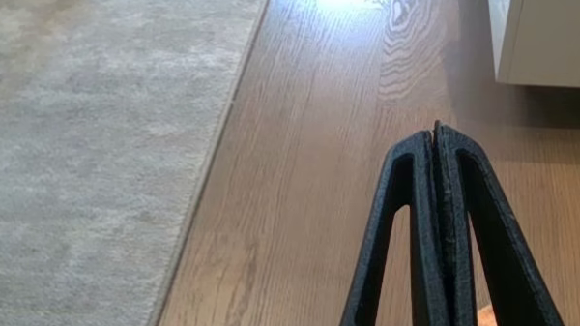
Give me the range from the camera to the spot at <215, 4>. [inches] I'd estimate 55.1 inches.
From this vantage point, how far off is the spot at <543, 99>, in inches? Looks like 44.2 inches.
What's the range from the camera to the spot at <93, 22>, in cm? I'd say 138.3 centimeters.
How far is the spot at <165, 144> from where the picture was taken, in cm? About 110.8 centimeters.
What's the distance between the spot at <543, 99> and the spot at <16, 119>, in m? About 0.970 meters, straight-line.
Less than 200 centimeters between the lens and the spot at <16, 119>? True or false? true
